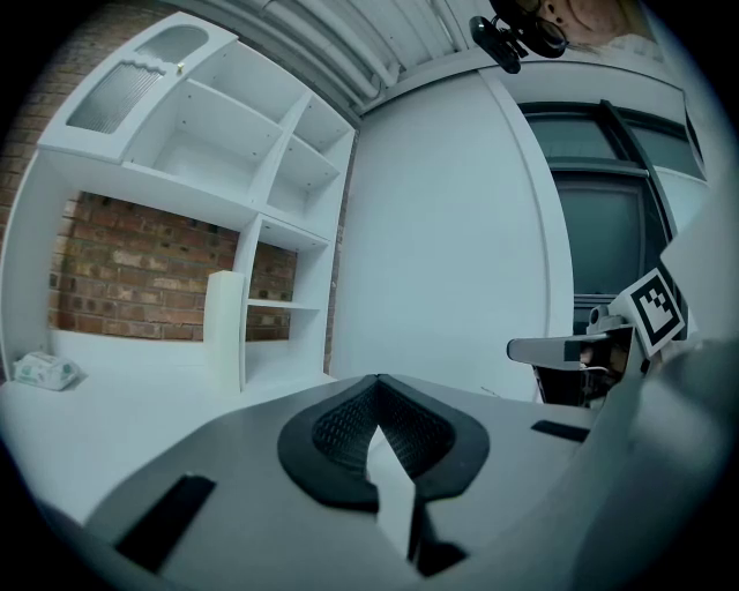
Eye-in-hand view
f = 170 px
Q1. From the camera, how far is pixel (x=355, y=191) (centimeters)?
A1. That's 104.8cm.

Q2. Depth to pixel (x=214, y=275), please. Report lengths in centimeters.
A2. About 39.8cm from the camera.

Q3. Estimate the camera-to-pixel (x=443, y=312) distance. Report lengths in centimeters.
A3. 66.7cm, roughly.

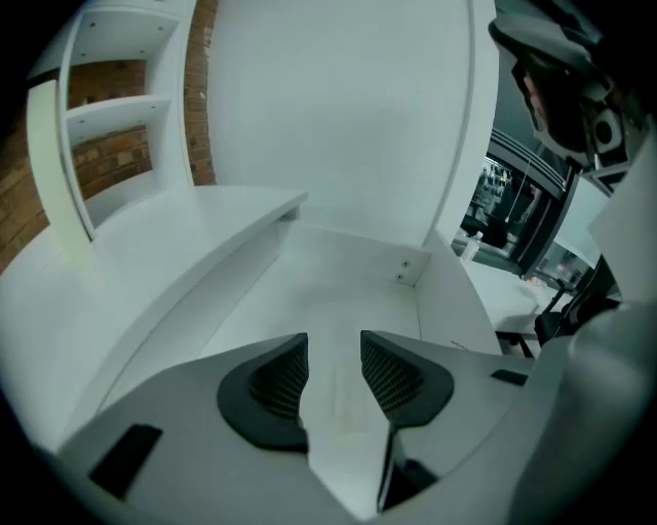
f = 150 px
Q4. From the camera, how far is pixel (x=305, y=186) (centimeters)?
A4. That's 55.3cm.

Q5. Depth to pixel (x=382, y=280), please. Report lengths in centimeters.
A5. About 28.1cm from the camera.

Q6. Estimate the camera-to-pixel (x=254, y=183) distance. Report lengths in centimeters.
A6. 59.3cm, roughly.

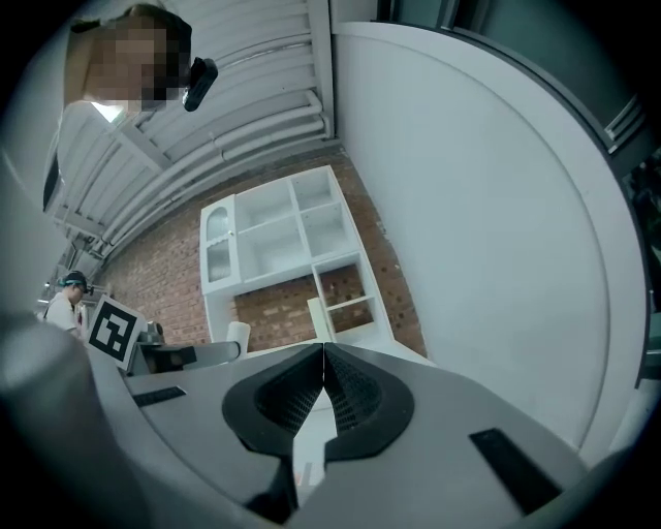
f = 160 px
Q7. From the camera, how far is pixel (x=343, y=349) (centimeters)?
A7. That's 9.4cm.

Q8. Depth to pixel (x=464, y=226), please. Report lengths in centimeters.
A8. About 45.6cm from the camera.

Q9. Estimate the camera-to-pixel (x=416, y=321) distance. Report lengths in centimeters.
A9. 96.9cm, roughly.

